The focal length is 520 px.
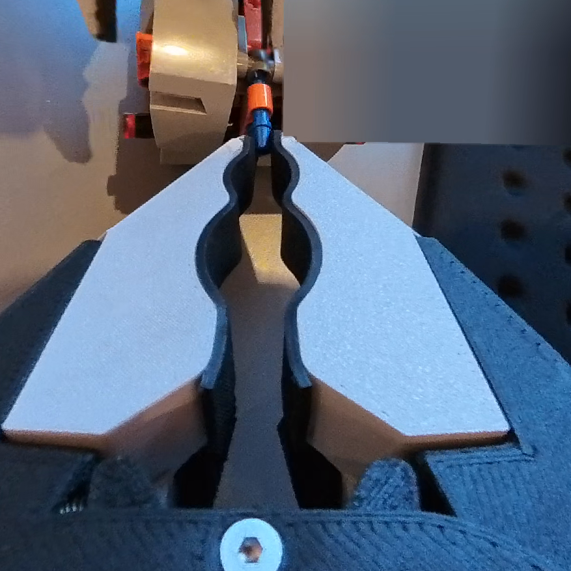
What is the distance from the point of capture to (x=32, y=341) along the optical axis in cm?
7.8

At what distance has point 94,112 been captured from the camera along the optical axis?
0.181m

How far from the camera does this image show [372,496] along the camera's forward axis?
6.3 centimetres

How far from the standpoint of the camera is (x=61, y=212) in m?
0.168

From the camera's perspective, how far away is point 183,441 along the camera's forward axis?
0.250ft

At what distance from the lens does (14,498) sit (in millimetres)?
63

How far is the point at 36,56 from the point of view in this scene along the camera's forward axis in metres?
0.183

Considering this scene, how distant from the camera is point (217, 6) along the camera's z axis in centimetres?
13.8

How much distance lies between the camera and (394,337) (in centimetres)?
8.0

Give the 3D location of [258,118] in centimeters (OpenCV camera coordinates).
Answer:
(-0.8, -4.6, 13.7)
